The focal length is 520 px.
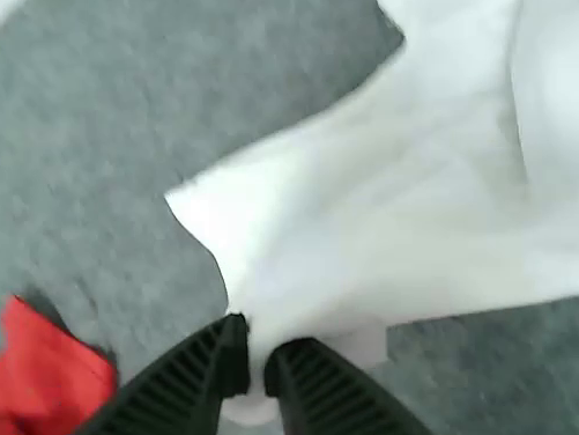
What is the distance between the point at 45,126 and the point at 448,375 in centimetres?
31.8

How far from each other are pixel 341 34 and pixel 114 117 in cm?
16.3

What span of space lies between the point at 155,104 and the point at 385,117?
157mm

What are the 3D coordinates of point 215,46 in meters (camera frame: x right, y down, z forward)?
(-0.050, -0.114, 0.355)

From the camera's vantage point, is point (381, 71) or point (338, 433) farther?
point (381, 71)

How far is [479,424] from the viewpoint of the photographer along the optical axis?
27.6 cm

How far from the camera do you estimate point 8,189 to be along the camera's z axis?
0.376 metres

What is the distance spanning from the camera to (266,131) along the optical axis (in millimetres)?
335

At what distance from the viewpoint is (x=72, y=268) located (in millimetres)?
351

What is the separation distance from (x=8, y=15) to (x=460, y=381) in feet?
1.350

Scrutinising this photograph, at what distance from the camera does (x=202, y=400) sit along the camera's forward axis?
0.098 metres

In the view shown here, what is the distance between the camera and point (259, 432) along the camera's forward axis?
0.301 meters

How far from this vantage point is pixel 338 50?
1.091ft

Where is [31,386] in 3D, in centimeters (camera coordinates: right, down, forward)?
(-16.0, 10.5, 31.8)

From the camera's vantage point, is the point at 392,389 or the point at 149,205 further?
the point at 149,205

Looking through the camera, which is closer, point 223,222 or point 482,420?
point 482,420

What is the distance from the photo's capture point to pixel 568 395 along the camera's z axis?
0.880 feet
